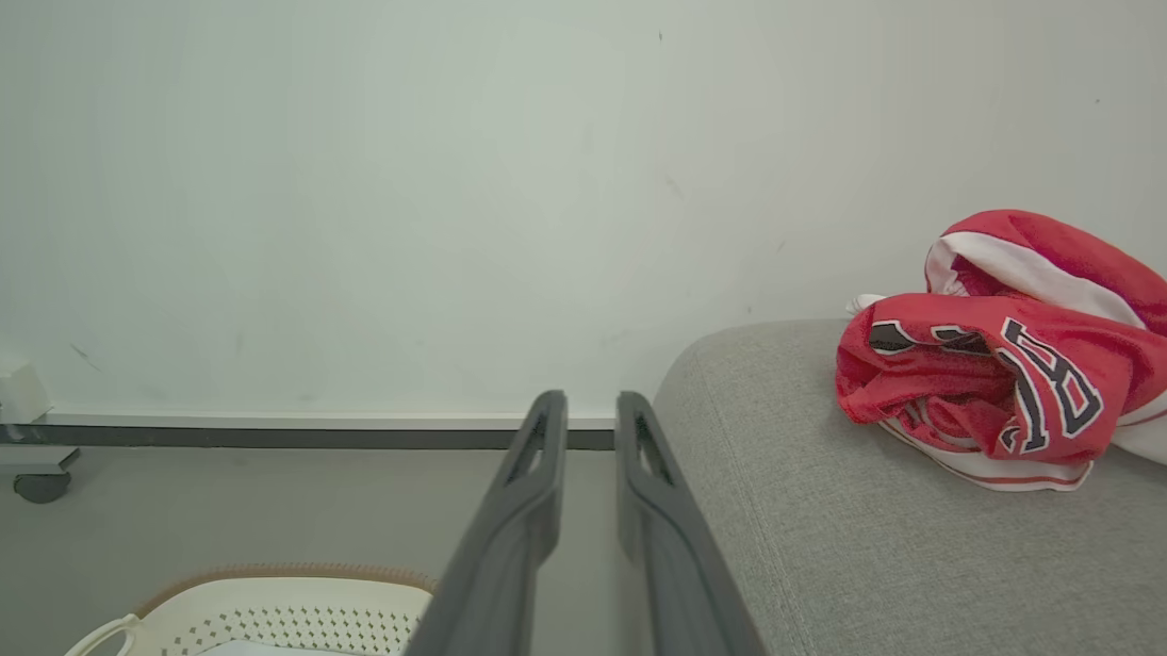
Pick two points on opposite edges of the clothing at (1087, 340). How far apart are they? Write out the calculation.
True size: about 13.4 cm
Endpoints: (1012, 490), (1130, 257)
Size in the image = sqrt((1130 - 1012)^2 + (490 - 257)^2) = 261 px
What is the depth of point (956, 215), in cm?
67.7
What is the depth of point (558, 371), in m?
0.800
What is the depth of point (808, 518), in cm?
29.2
